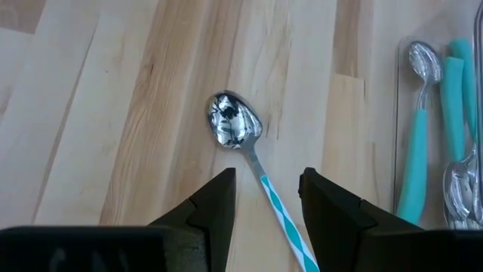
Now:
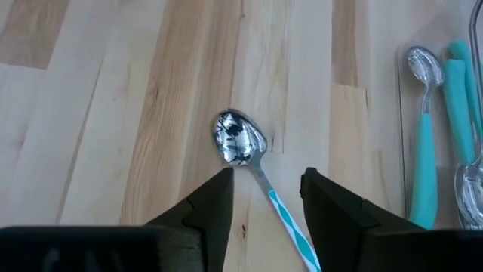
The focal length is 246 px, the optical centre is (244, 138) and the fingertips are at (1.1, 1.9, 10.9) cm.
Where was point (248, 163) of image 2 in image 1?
[242, 146]
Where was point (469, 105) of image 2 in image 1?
[464, 104]
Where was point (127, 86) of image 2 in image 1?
[121, 58]
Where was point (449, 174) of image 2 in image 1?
[438, 171]
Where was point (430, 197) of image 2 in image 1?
[419, 192]
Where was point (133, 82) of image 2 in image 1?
[127, 55]
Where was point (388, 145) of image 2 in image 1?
[382, 138]
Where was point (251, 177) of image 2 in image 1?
[244, 161]
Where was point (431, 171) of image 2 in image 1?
[421, 166]
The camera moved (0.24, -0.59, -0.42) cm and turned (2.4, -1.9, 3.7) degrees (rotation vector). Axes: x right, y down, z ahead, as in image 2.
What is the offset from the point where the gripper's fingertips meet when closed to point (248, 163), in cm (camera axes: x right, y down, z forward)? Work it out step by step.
Match in image 1: (242, 146)
Lens distortion: small
Corrected for the turn = (242, 146) rotated by (-2.4, 1.9, -3.7) degrees = (251, 156)
Shift in y = 156 - 163 = -7 px, too small to triangulate
Depth by eye ≈ 20.7 cm
Right of the camera = (x - centre x) × depth / focal length = (248 - 244) × 20.7 / 246 = 0.3 cm
Down from the camera = (y - centre y) × depth / focal length = (163 - 138) × 20.7 / 246 = 2.1 cm
From the fingertips = (right, down, depth) - fingertips = (0.3, 2.1, 20.7) - (1.1, 1.9, 10.9) = (-0.8, 0.2, 9.8) cm
Would closing now pinch that exact spot? no
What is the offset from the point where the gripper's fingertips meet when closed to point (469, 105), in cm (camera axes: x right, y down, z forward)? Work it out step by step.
Match in image 1: (464, 104)
Lens distortion: small
Corrected for the turn = (464, 104) rotated by (-2.4, 1.9, -3.7) degrees = (475, 99)
Shift in x = 475 - 469 = 6 px, too small to triangulate
Depth by eye ≈ 24.9 cm
Right of the camera ≈ 23.1 cm
Down from the camera ≈ -3.4 cm
From the fingertips = (right, down, depth) - fingertips = (23.1, -3.4, 24.9) - (1.1, 1.9, 10.9) = (22.0, -5.3, 14.0) cm
Would closing now pinch that exact spot? no
